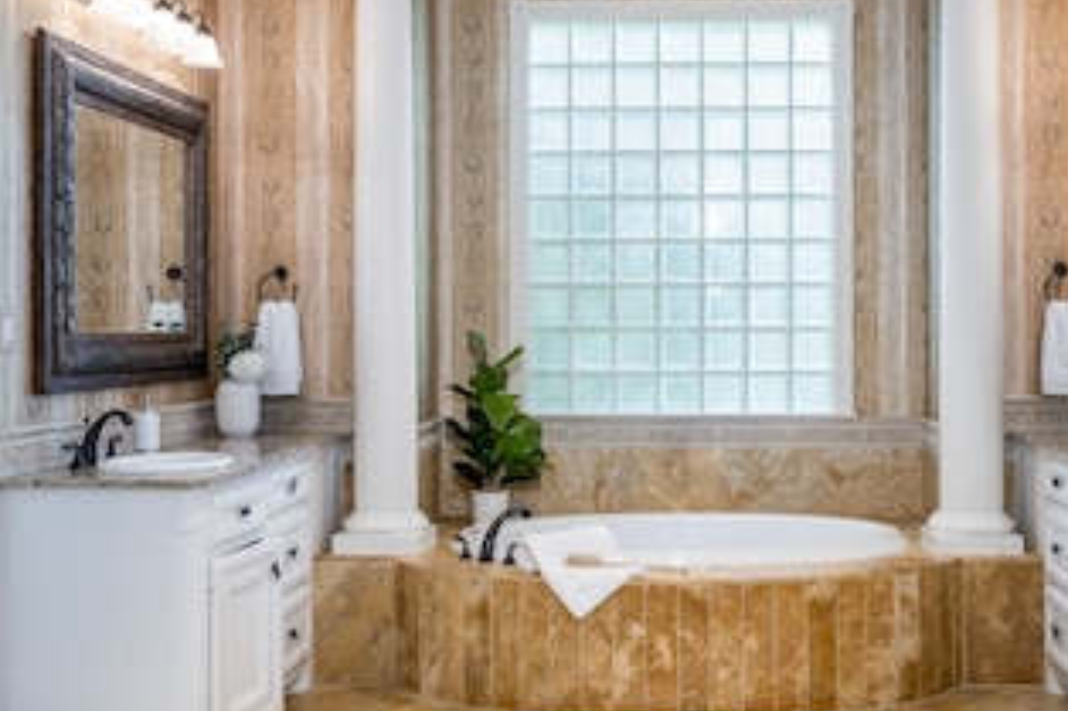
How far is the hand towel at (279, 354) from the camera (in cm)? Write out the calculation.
Edges: (276, 299), (281, 397)
True span ~ 34.6 cm
Span in pixels = sqrt((281 - 276)**2 + (397 - 299)**2) = 98 px
Focal length ~ 1330 px
Distance from the camera = focal length * true span / span in pixels = 1330 * 34.6 / 98 = 469.6 cm
